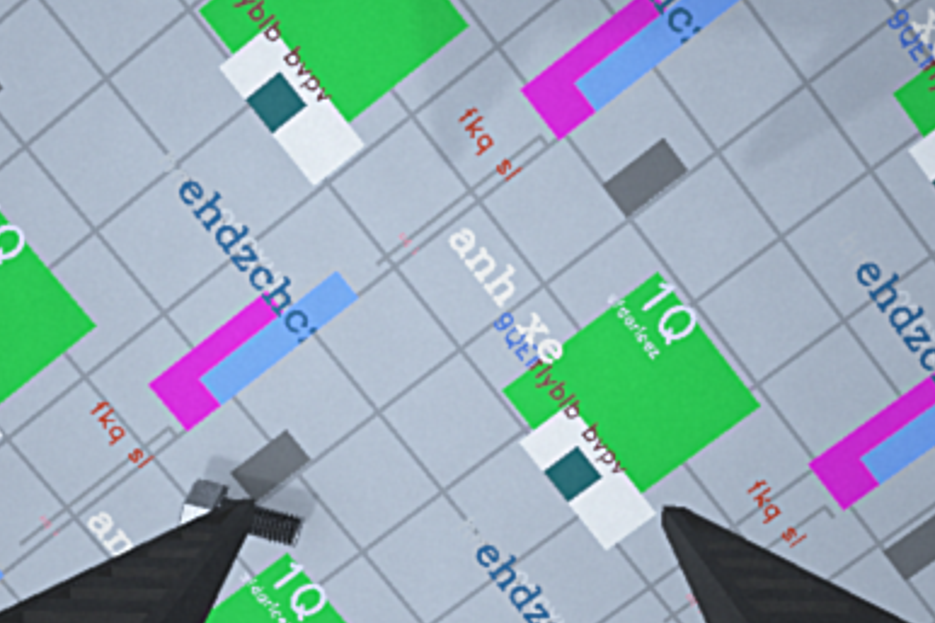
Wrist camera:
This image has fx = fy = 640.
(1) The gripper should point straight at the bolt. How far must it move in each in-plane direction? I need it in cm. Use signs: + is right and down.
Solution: -6.3, 5.1
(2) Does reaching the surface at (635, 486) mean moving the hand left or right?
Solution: right
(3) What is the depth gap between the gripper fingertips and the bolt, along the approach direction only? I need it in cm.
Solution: 8.0
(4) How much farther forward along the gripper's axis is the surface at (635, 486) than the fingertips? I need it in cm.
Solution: 9.1
